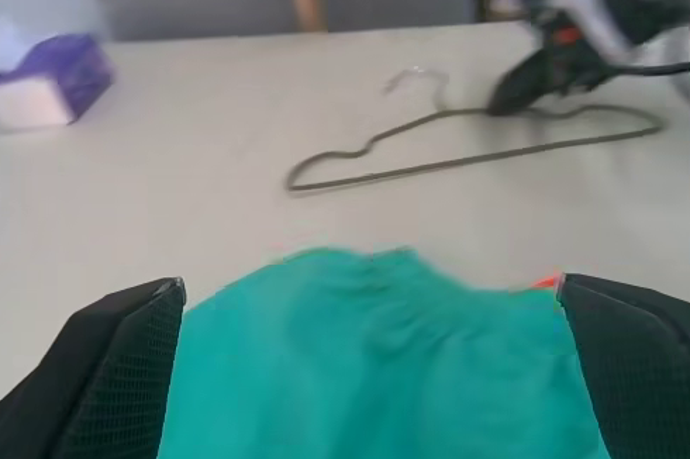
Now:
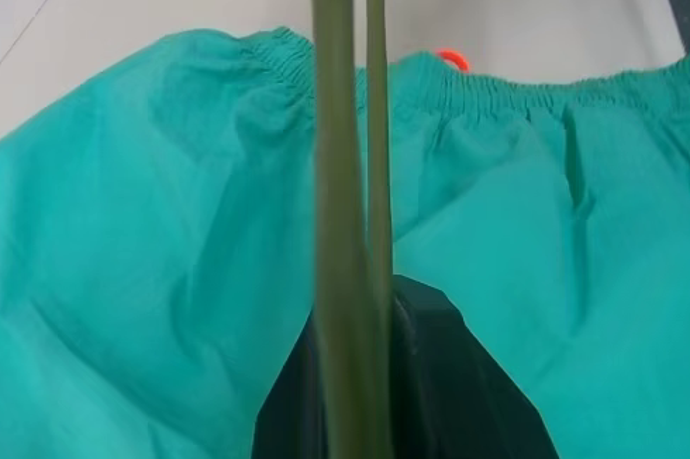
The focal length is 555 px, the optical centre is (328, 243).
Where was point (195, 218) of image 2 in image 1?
[320, 432]
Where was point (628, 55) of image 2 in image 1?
out of view
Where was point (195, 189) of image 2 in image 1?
[321, 403]
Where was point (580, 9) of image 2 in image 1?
[685, 231]
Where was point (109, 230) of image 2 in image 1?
[240, 434]
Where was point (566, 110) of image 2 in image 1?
hidden
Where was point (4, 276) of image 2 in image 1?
out of view
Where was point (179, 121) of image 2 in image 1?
[309, 335]
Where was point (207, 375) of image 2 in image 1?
out of view
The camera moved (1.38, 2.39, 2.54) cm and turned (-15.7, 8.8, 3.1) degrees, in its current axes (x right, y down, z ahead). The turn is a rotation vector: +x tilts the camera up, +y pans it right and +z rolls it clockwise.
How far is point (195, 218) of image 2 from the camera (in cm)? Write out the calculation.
Match in image 1: (320, 432)
Lens distortion: small
Corrected for the turn = (320, 432) rotated by (15.7, -8.8, -3.1) degrees = (242, 277)
Parallax in y = 277 - 218 = 59 px
Pixels from centre = 277 - 243 = 34 px
Depth = (focal length * move down - pixels from centre * move ahead) / parallax = (555 * 2.39 - 34 * 2.54) / 59 = (1326.45 - 86.36) / 59 = 1240.09 / 59 = 21.0 cm
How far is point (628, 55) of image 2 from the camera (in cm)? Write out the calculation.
Match in image 1: out of view, so can't triangulate
Estimated depth ≈ 27.5 cm
